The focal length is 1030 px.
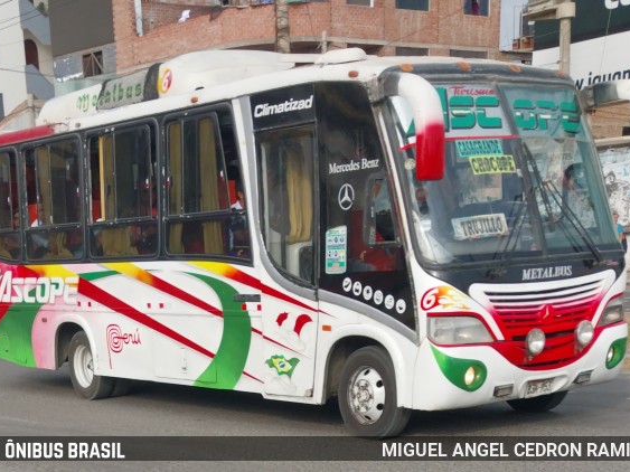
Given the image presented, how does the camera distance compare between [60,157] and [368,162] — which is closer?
[368,162]

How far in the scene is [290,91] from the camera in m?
9.07

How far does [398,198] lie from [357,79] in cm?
111

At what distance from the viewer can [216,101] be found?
32.7 feet

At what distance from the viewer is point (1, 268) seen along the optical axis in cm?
1342

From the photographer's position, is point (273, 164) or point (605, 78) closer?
point (273, 164)

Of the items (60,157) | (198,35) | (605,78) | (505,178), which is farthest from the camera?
(198,35)

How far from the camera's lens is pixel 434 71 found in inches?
329

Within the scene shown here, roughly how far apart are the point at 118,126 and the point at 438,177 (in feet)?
17.7

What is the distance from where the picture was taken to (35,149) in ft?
42.2

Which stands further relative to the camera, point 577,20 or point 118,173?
point 577,20

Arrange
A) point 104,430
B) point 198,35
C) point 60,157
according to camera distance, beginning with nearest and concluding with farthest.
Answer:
point 104,430, point 60,157, point 198,35

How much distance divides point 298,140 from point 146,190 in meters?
2.61

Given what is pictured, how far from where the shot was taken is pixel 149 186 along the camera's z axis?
1095cm

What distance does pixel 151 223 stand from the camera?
1087cm

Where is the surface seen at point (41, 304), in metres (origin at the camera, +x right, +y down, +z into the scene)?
(-3.38, 0.85, 12.75)

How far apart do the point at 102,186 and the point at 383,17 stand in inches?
1187

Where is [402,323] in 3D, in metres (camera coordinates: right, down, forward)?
(0.67, 0.68, 7.96)

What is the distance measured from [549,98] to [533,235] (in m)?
1.32

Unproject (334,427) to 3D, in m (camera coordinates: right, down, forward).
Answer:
(0.17, 1.73, 9.30)

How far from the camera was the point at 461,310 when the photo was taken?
25.3 ft

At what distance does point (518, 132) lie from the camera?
27.7 ft

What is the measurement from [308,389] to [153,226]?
2.96 metres
